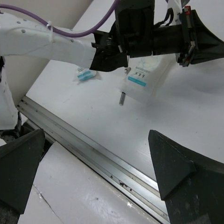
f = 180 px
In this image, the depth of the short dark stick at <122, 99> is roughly 539 mm.
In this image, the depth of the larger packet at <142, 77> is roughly 495 mm.
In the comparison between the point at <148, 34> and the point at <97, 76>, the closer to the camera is the point at <148, 34>.
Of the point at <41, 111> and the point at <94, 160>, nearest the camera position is the point at <94, 160>.
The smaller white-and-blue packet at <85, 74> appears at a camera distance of 627 mm.
